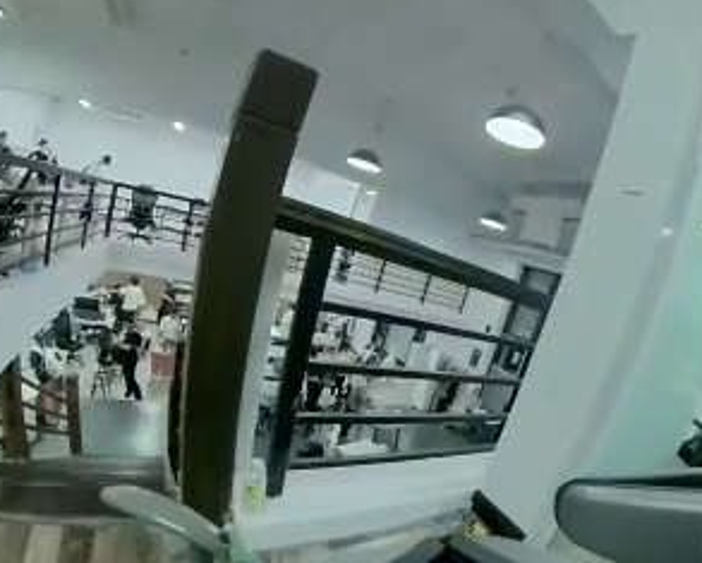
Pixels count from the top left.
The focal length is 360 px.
the spot at pixel (569,516) camera depth (centimeters):
10
farthest of the spot at pixel (545,94) and the spot at pixel (262,118):
spot at pixel (545,94)
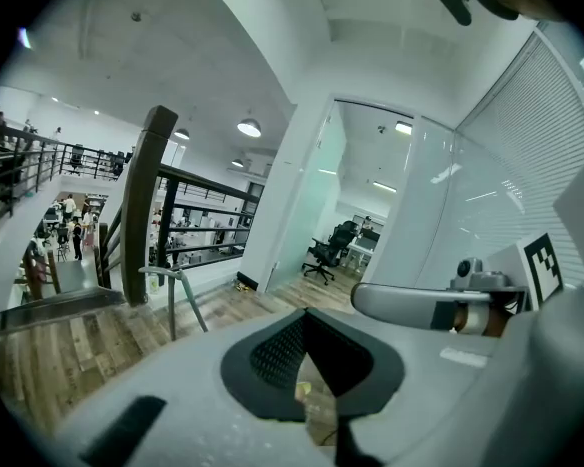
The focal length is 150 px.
the spot at pixel (249,254) camera depth (centimeters):
167
farthest of the spot at pixel (350,198) and the spot at pixel (351,285):
spot at pixel (350,198)
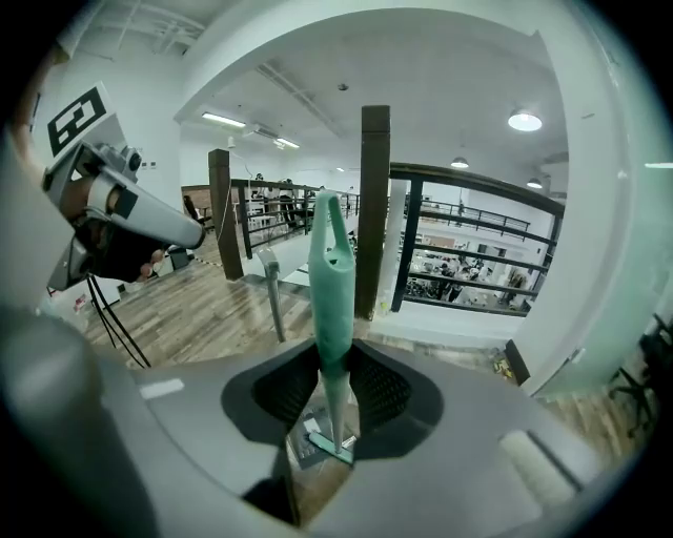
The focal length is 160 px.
the spot at pixel (333,170) camera depth (centimeters):
537
farthest of the spot at pixel (331,326) and the spot at pixel (227,241):
spot at pixel (227,241)
